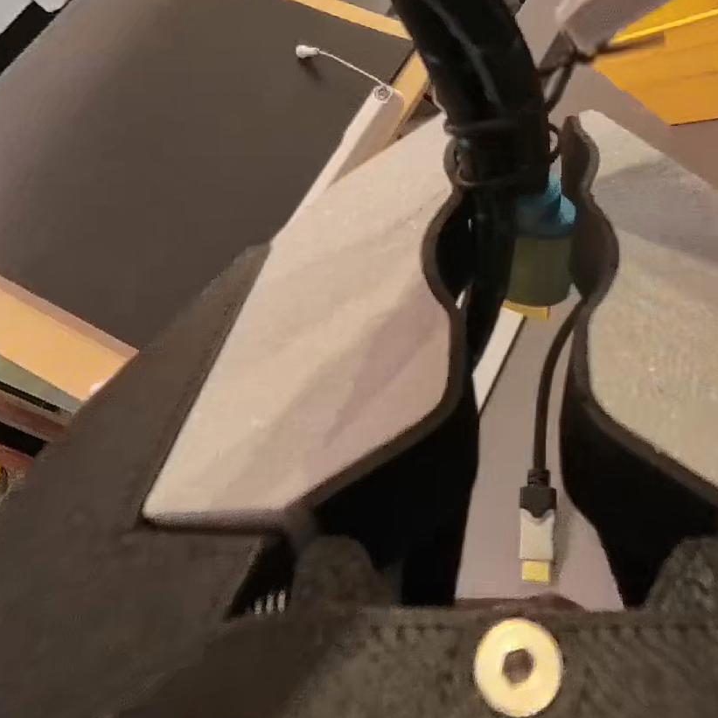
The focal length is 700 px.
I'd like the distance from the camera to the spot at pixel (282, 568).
7.2 cm

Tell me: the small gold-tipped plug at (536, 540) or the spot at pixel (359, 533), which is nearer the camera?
the spot at pixel (359, 533)

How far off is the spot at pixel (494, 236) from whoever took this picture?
10.2 cm

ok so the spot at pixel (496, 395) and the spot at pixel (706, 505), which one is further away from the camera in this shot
the spot at pixel (496, 395)

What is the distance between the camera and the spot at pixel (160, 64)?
57.9 cm

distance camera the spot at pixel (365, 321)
8.5 cm

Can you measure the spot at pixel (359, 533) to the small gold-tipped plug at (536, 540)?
35.3 cm

